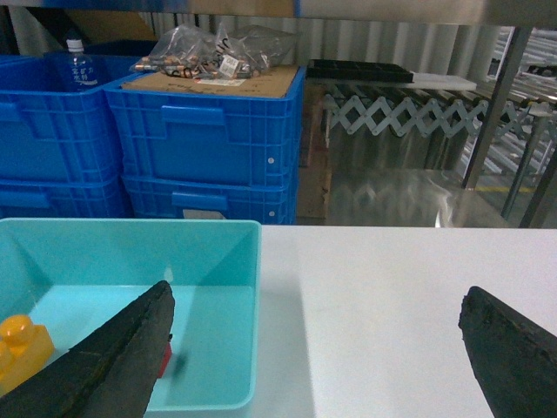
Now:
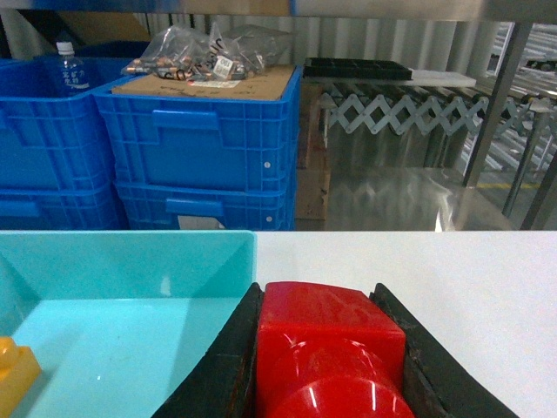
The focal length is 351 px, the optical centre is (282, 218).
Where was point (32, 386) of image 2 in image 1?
[46, 363]
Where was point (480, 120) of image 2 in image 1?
[480, 123]
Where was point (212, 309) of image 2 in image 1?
[217, 296]
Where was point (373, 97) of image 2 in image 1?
[375, 98]
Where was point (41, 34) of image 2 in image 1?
[48, 31]
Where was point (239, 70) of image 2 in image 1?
[245, 69]
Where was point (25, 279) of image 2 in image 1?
[38, 265]
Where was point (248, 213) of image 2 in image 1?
[251, 208]
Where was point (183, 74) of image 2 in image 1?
[190, 72]
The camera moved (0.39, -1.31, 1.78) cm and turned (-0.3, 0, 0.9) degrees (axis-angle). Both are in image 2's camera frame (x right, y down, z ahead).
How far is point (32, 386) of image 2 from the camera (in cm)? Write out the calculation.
Same point in image 1: (46, 363)
Lens distortion: small
Corrected for the turn = (46, 363) rotated by (0.3, 0, -0.9) degrees = (49, 365)
Parallax in y = 365 - 386 = -21 px
Pixels from centre = 365 - 218 = 147 px
Depth = (focal length × move down - pixels from centre × move ahead) / parallax = (351 × (-1.31) - 147 × 1.78) / (-21) = (-459.81 - 261.66) / (-21) = -721.47 / (-21) = 34.4 cm
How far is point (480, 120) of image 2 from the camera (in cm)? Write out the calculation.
Same point in image 1: (480, 123)
Lens distortion: small
Corrected for the turn = (480, 123) rotated by (0.3, 0, -0.9) degrees = (479, 118)
Parallax in y = 118 - 120 = -2 px, too small to triangulate
Depth ≈ 154.4 cm
